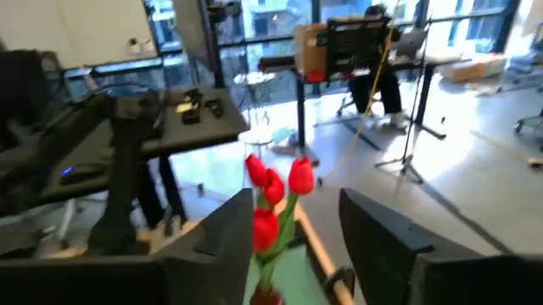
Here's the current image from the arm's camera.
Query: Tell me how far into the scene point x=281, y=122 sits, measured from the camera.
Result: about 10.9 feet
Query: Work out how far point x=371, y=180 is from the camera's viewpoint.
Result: about 7.5 feet
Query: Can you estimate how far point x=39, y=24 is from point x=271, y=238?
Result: about 10.1 feet
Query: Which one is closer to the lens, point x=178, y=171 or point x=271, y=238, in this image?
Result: point x=271, y=238
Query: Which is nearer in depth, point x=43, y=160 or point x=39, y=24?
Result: point x=43, y=160
